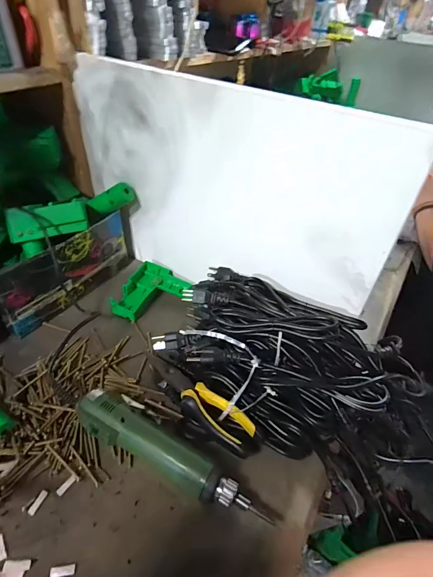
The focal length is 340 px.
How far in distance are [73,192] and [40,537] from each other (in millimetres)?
513

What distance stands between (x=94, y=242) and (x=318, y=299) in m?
0.365

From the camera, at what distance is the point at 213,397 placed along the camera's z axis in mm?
425

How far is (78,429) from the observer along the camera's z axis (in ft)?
1.340

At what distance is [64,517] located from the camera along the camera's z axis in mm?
346

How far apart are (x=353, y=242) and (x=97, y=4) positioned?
1.652 feet

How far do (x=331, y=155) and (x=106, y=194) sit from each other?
0.346m

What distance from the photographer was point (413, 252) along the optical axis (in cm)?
74.4

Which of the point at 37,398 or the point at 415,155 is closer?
the point at 415,155

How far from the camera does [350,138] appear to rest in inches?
14.14

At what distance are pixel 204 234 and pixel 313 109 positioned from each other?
235 mm

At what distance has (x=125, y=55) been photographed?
58.7 cm

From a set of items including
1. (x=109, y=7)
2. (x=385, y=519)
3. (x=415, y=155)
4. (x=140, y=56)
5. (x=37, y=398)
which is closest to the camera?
(x=415, y=155)

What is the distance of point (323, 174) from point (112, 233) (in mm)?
365

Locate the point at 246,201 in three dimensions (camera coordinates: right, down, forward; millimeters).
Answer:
(41, -119, 467)

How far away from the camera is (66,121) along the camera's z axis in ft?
1.801

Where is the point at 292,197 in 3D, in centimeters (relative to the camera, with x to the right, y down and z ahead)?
(9.6, -11.6, 42.9)

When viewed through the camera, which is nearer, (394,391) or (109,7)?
(394,391)

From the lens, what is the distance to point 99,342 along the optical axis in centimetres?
51.8

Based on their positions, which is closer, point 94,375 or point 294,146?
point 294,146

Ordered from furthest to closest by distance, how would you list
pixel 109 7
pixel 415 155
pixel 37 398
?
1. pixel 109 7
2. pixel 37 398
3. pixel 415 155

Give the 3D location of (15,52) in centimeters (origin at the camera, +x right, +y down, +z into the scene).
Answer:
(-27.9, -32.8, 47.2)

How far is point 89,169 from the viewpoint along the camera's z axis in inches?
23.72
